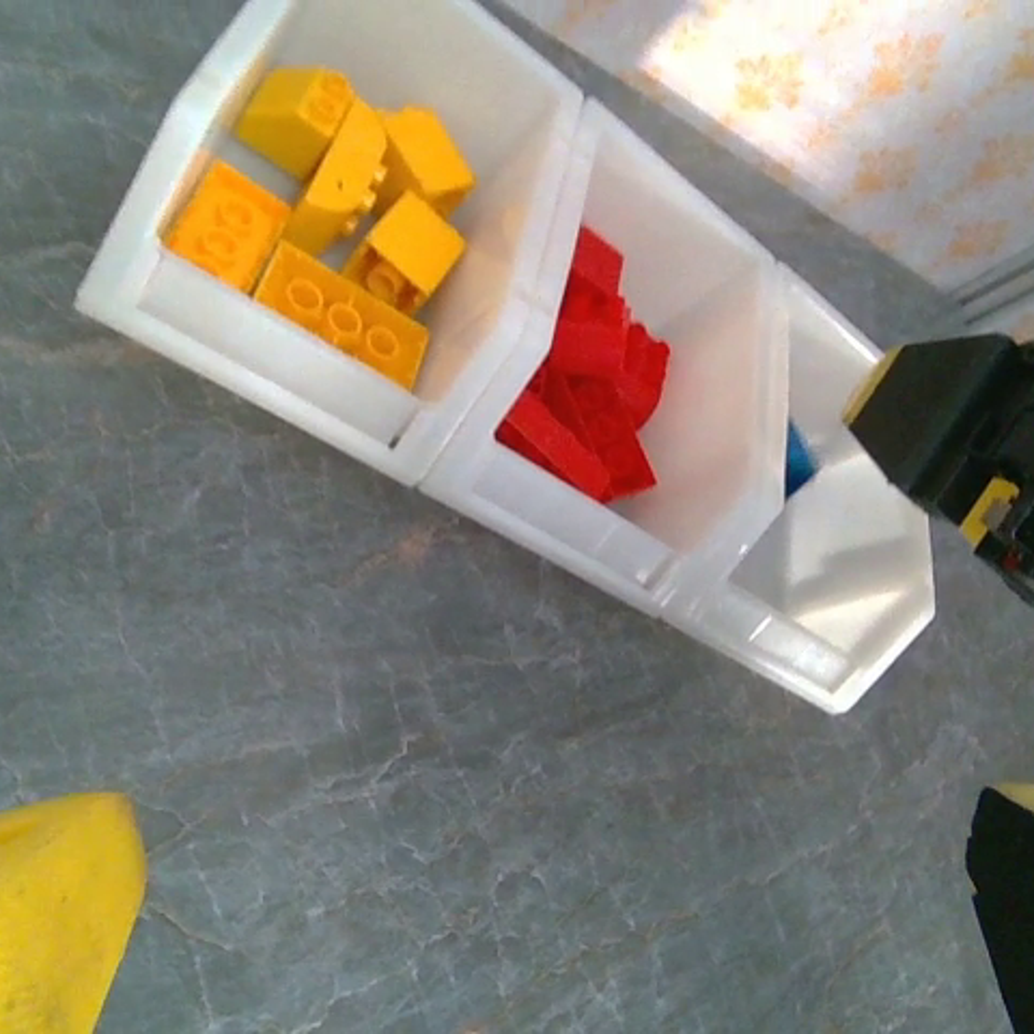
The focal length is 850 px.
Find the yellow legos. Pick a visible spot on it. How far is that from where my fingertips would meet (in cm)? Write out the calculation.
Where the fingertips would meet: pixel (549, 832), depth ≈ 9.4 cm
Yellow legos: pixel (326, 216), depth ≈ 31.3 cm
Forward = object depth − fingertip depth = 31.3 − 9.4 = 21.9 cm
Right of the fingertips ≈ -8.0 cm
Down from the fingertips ≈ -14.7 cm
Straight-line distance = √(forward² + right² + down²) = √(21.9² + (-8.0)² + (-14.7)²) = 27.6 cm
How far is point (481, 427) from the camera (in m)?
0.293
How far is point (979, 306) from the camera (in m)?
0.788
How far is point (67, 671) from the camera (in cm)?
24.0
